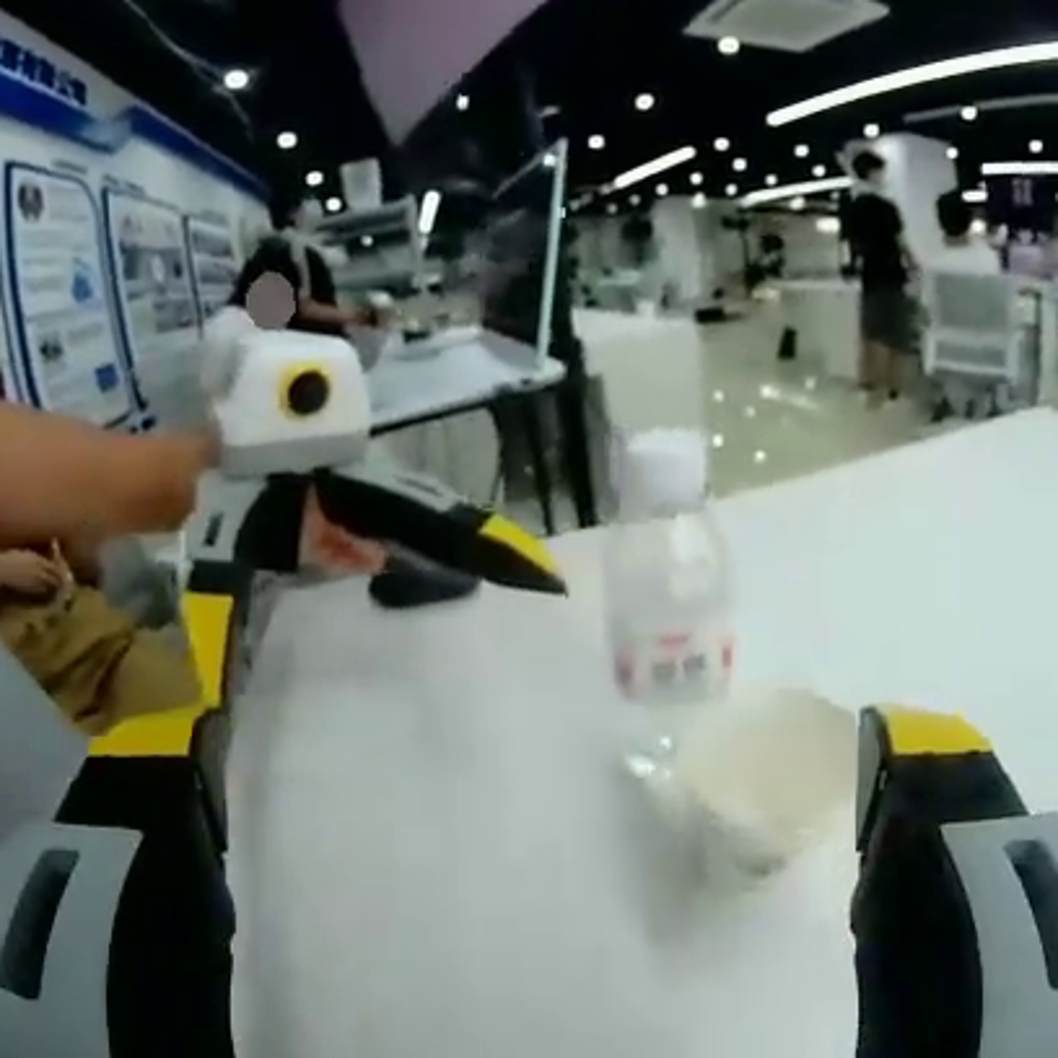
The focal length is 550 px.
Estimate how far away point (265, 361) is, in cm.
22.2
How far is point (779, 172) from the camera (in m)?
4.66
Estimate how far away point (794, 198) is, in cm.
474.1
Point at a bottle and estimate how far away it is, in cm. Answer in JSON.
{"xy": [665, 551], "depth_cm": 20.9}
